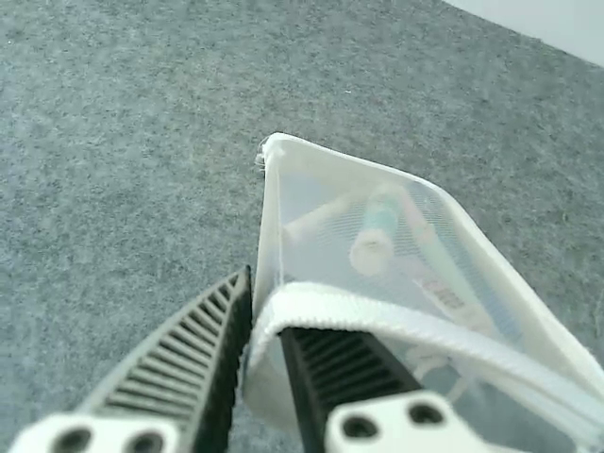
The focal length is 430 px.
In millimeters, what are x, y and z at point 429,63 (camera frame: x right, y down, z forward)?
(114, -146, 378)

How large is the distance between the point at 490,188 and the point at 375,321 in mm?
256

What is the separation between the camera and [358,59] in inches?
14.59

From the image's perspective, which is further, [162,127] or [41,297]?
[162,127]

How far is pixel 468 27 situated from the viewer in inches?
16.07

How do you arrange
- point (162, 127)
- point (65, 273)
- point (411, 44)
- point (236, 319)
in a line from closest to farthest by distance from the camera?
point (236, 319), point (65, 273), point (162, 127), point (411, 44)

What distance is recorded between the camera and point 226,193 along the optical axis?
0.288 metres

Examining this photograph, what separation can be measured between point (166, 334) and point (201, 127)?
0.788ft

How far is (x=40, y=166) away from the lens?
0.282 metres

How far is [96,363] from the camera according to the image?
0.228 metres

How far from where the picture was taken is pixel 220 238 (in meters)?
0.271

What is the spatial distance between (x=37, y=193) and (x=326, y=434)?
26.9 cm

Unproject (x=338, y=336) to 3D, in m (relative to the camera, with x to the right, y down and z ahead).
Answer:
(0.009, 0.025, 0.100)

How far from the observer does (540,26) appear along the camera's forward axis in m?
0.402

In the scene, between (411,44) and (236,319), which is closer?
(236,319)

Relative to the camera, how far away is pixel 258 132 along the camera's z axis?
0.319 metres

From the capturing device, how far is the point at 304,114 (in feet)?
1.093

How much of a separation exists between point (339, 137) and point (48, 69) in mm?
229

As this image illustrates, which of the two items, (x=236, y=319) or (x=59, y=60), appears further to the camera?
(x=59, y=60)

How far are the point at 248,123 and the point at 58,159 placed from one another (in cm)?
13.3

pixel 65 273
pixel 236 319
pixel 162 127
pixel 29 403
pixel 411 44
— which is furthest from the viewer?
pixel 411 44

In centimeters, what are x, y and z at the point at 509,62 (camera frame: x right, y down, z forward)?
(19.1, -15.2, 39.1)

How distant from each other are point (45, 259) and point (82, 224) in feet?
0.095
